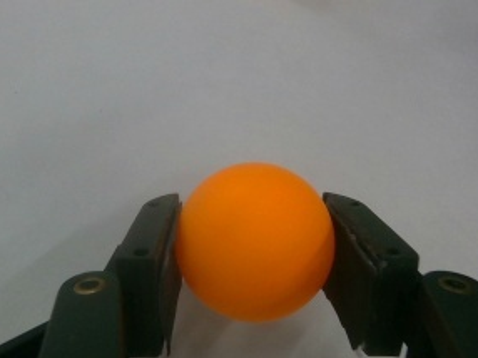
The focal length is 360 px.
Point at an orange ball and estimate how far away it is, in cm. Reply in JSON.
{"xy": [256, 228], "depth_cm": 7.6}
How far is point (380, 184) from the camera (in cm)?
16.3
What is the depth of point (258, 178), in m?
0.08
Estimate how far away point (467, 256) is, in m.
0.15
